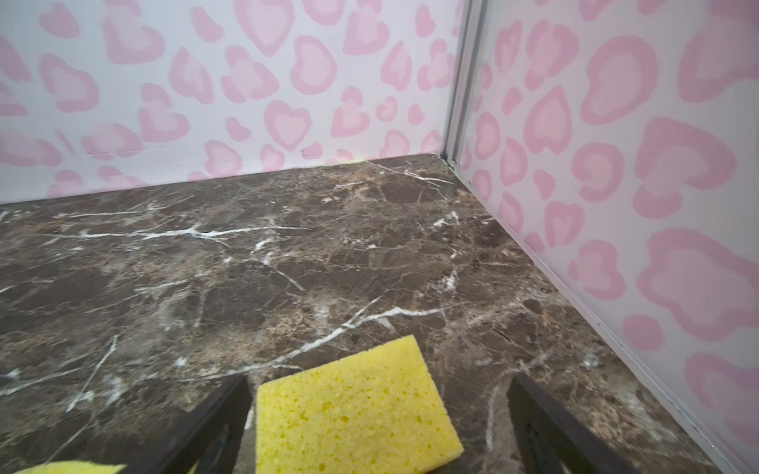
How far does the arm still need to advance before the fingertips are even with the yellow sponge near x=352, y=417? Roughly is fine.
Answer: 5 centimeters ahead.
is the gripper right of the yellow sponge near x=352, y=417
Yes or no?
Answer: Yes.
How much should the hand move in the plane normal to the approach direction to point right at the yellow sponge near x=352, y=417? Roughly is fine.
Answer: It's 2 centimeters to the left and 10 centimeters down.
